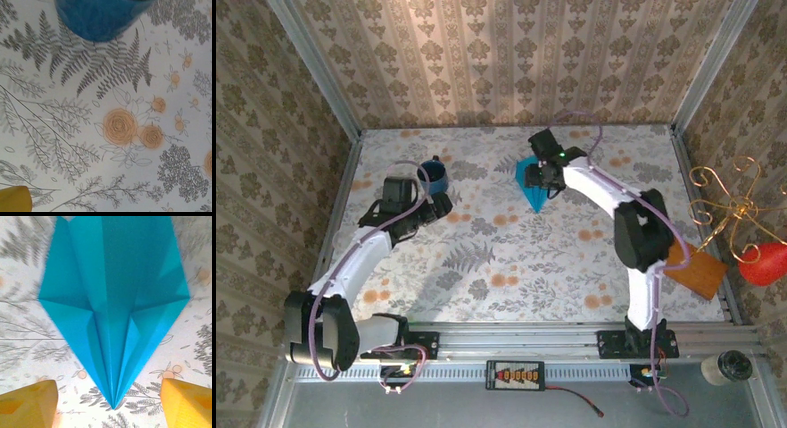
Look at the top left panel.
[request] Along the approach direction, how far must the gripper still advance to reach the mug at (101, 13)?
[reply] 12.2 centimeters
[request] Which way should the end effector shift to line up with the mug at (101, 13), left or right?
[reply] left
